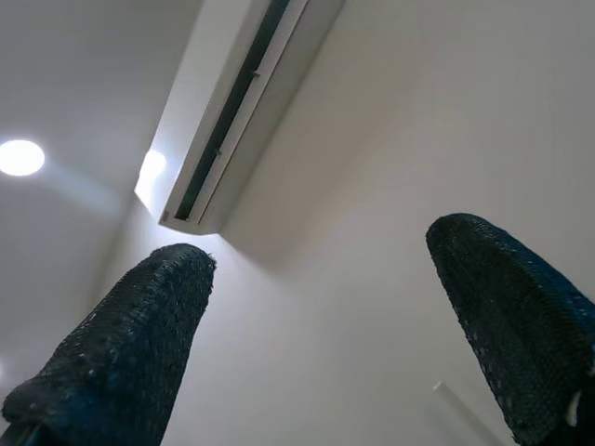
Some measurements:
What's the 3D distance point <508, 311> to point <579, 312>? 1.3 cm
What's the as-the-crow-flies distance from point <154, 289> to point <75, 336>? 1.5 cm
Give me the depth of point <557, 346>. 6.1 cm
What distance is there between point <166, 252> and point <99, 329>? 2.8 cm
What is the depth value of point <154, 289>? 7.2 cm
